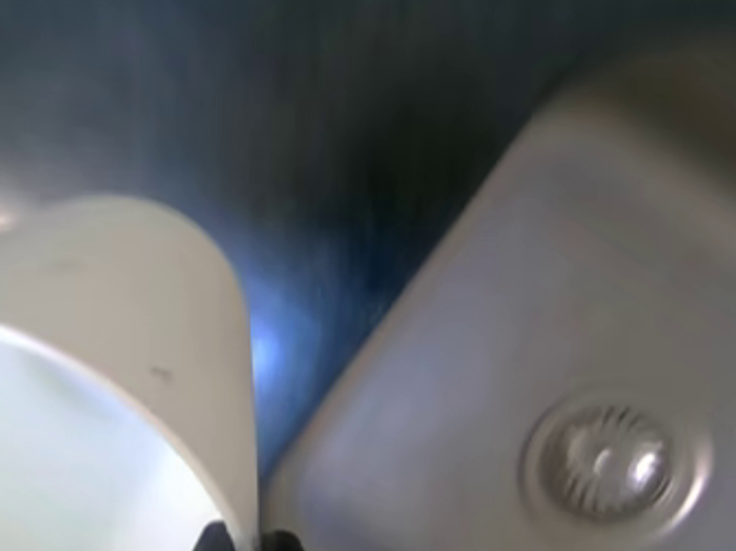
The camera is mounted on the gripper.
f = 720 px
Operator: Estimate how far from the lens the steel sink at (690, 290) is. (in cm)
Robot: 24.9 centimeters.
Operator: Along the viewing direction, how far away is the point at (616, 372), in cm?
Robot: 25.3 centimeters.
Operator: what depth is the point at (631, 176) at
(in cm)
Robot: 23.7 centimeters.
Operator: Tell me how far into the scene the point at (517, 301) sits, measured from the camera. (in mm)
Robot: 246 millimeters.
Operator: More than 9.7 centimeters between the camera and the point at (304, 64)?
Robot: Yes.
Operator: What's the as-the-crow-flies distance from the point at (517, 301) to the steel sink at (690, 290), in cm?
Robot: 5.5 centimeters.
